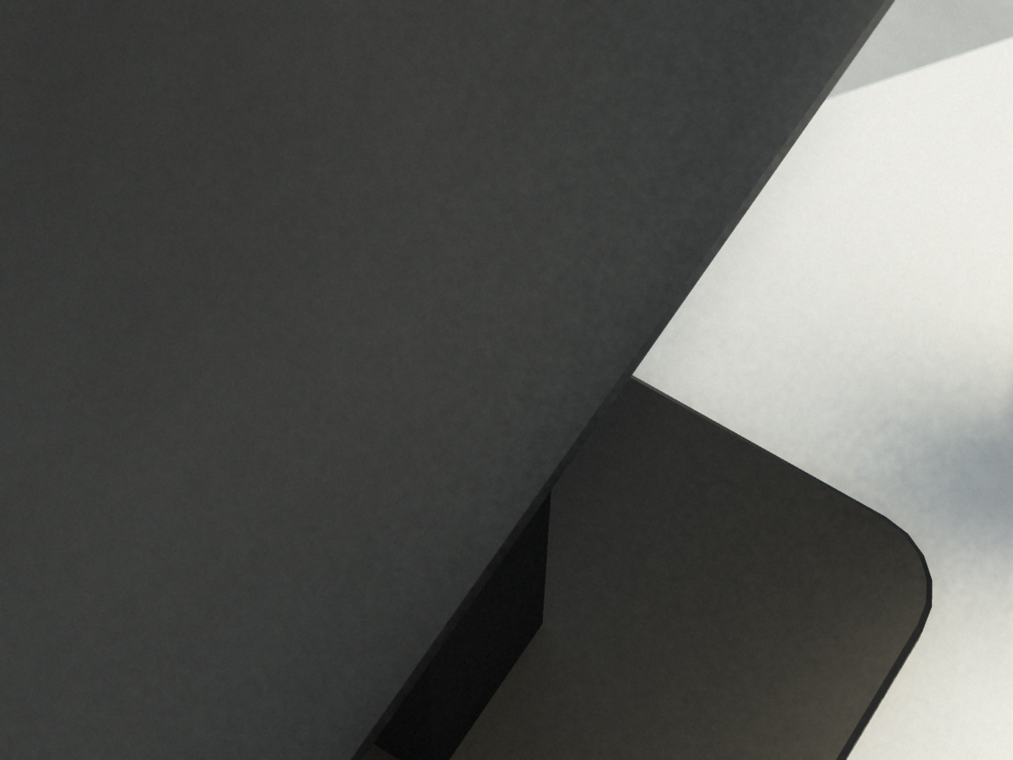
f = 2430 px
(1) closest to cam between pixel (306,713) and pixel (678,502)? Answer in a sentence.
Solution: Pixel (306,713) is closer.
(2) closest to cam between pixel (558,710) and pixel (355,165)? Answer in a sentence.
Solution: Pixel (355,165) is closer.
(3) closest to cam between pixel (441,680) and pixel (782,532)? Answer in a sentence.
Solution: Pixel (441,680) is closer.
